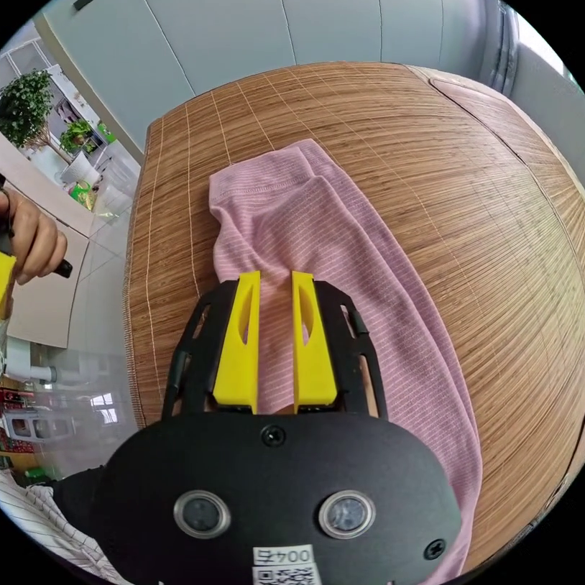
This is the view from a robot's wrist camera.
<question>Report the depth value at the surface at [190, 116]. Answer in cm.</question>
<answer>37.9 centimetres</answer>
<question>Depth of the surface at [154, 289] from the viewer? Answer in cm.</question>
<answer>25.1 centimetres</answer>
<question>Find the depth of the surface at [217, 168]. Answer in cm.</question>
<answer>30.7 centimetres</answer>
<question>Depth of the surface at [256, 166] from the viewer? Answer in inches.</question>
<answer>10.7 inches</answer>
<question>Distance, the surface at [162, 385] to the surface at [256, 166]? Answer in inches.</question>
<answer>13.4 inches</answer>
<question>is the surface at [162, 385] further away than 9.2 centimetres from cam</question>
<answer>Yes</answer>
